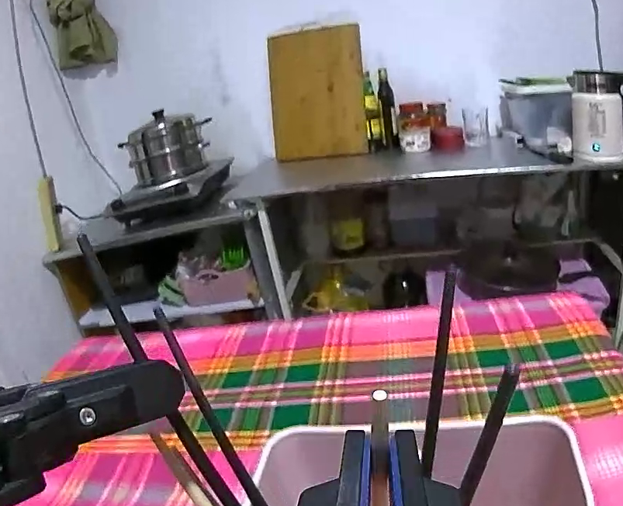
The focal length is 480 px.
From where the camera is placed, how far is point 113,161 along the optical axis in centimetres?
173.7

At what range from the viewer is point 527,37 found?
4.499ft

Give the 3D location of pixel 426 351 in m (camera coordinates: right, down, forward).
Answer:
(0.126, 0.107, 0.508)

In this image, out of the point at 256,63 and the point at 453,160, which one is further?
the point at 256,63

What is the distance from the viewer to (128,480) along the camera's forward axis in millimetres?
401

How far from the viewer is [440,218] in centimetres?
153.6

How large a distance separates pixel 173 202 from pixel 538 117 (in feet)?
3.545

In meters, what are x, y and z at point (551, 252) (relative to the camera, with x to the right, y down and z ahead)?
(0.735, -0.019, 1.347)

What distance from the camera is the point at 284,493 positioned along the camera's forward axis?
223 millimetres

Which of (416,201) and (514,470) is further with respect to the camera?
(416,201)

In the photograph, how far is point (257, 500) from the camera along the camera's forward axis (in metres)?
0.189

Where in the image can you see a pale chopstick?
(378, 428)

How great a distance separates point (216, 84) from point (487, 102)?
3.069ft

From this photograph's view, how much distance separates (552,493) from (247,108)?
5.313ft

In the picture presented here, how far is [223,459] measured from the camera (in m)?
0.401

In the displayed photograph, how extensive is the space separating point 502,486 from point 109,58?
6.063ft

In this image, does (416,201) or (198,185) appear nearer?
(198,185)

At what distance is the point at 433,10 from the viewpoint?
140.2 centimetres
